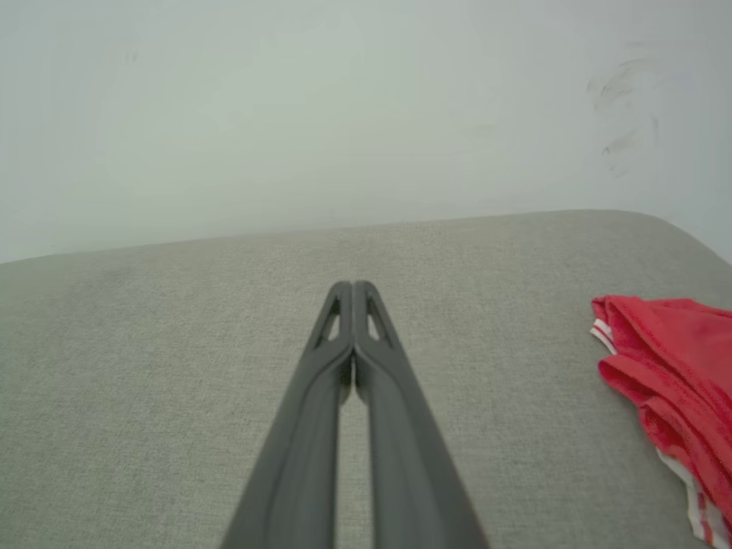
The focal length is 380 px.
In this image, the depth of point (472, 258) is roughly 40.1 centimeters.
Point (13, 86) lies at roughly 59.2 centimeters from the camera.
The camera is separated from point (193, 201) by 69.5 centimeters.
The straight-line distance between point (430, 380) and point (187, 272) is 32.6 centimeters.
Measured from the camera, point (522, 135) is 59.7 centimeters away.
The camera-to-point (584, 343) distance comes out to 29.2 centimeters.
